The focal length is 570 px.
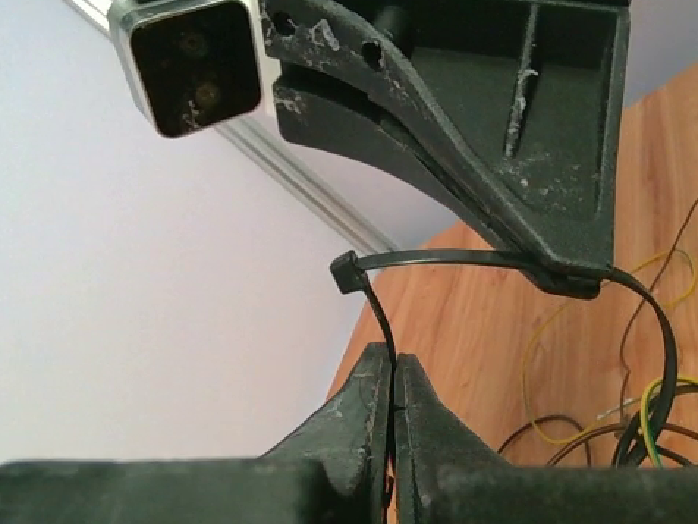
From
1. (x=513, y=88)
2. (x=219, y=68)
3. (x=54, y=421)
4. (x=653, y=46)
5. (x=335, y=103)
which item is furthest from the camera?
(x=653, y=46)

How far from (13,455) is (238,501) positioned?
0.60 meters

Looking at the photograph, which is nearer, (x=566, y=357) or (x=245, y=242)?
(x=566, y=357)

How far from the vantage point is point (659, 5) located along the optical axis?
573mm

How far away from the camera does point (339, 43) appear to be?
158mm

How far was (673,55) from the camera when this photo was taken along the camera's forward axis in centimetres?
59.6

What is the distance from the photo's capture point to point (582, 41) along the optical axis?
14.9 cm

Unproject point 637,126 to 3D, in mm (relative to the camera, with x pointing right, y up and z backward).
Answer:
(285, 134, -550)

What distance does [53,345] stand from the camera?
23.16 inches

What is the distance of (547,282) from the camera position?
11.7 cm

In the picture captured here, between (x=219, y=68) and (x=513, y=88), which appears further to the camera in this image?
(x=219, y=68)

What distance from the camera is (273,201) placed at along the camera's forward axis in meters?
0.86

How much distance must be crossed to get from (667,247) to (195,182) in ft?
1.94

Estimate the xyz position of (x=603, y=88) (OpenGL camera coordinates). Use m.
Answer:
(0.064, 0.044, -0.142)

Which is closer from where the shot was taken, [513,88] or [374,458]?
[374,458]

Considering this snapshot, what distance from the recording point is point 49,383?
57.0cm

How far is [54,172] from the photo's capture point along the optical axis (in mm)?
673

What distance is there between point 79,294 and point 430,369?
0.38 meters

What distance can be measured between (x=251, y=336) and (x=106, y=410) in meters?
0.20

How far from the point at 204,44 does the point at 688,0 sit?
57.0 cm

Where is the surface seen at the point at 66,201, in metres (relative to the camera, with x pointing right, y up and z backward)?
(-0.315, 0.067, -0.666)

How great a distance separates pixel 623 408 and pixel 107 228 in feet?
1.90

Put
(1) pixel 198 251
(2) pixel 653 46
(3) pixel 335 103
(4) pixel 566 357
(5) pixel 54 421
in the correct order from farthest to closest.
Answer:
(1) pixel 198 251 → (2) pixel 653 46 → (5) pixel 54 421 → (4) pixel 566 357 → (3) pixel 335 103
